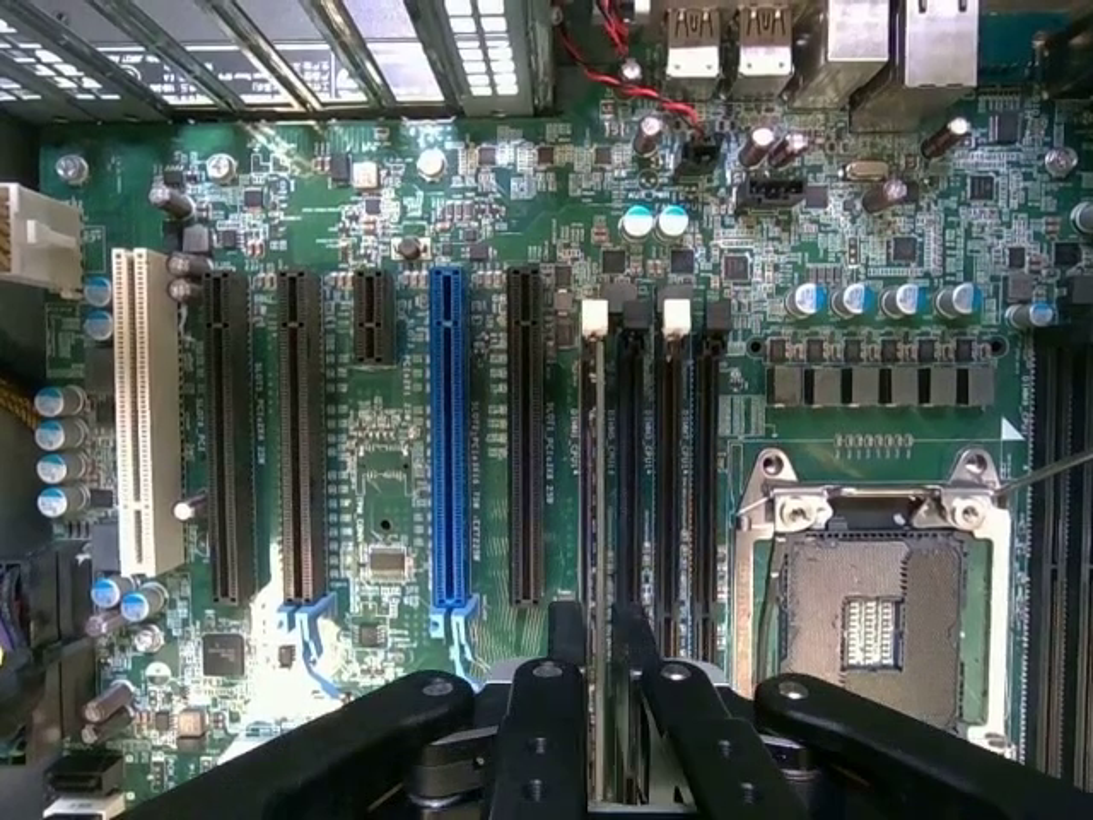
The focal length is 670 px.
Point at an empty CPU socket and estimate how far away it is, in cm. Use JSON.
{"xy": [880, 598], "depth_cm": 18.4}
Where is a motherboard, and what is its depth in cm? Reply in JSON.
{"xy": [395, 497], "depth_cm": 18.7}
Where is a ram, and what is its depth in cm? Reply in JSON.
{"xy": [596, 515], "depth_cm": 18.1}
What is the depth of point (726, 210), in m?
0.182
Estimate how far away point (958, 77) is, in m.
0.151
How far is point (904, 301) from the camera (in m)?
0.175
